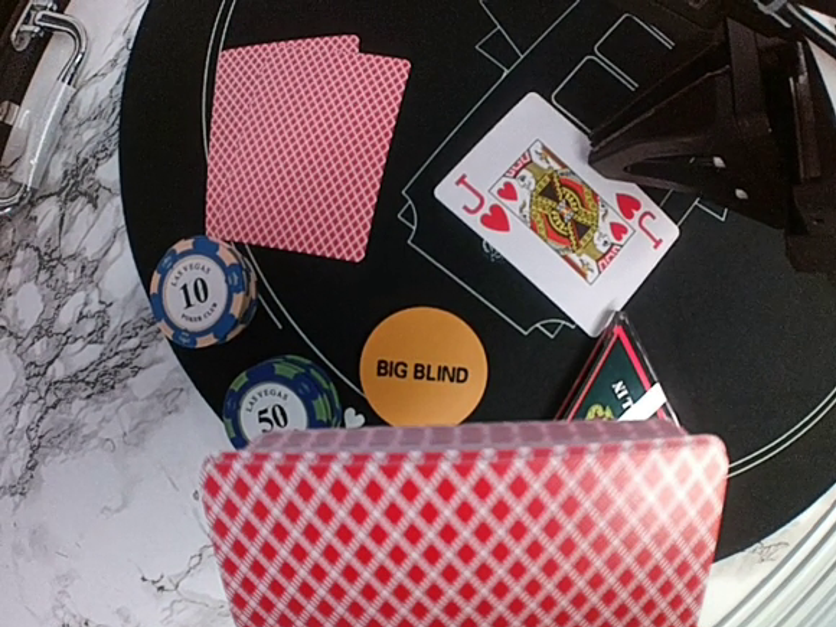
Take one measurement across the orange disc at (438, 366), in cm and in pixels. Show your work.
Real span ≈ 4.9 cm
Edge pixels: (361, 366), (487, 366)
Span in pixels = 487 − 361 = 126 px
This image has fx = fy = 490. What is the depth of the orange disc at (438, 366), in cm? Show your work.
Depth = focal length × real span ÷ span in pixels = 490 × 4.9 ÷ 126 = 19.1 cm
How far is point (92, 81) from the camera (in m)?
0.161
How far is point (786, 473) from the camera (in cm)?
21.2
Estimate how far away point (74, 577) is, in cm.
18.2
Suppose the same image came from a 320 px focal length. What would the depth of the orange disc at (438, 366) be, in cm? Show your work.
Depth = focal length × real span ÷ span in pixels = 320 × 4.9 ÷ 126 = 12.4 cm
